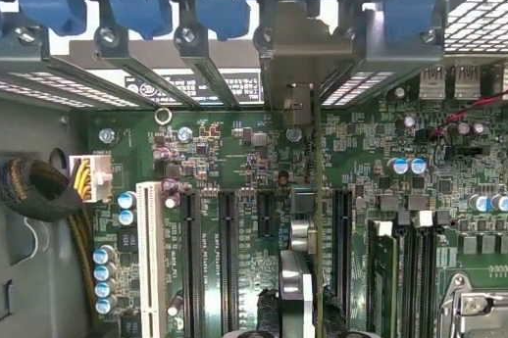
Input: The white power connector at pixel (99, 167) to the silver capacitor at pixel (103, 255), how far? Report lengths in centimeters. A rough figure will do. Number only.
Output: 5
